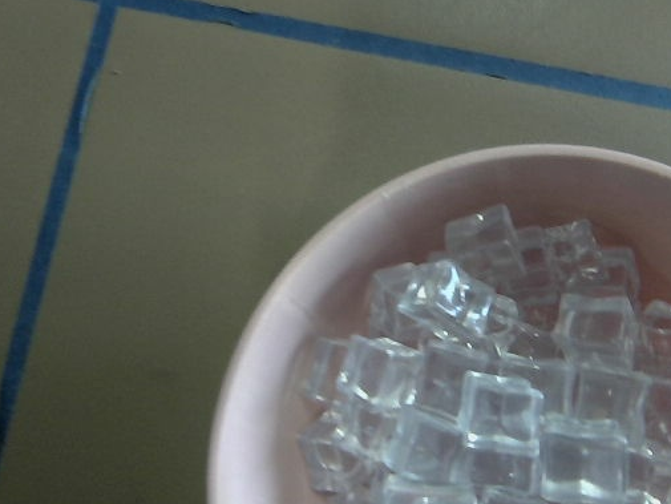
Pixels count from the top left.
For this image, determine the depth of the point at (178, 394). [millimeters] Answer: Depth: 290 mm.
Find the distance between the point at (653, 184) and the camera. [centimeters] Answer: About 18.1 cm from the camera.
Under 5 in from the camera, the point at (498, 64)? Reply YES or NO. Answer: NO.
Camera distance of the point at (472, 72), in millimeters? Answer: That's 281 mm.
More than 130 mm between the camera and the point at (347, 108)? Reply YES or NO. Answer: YES.
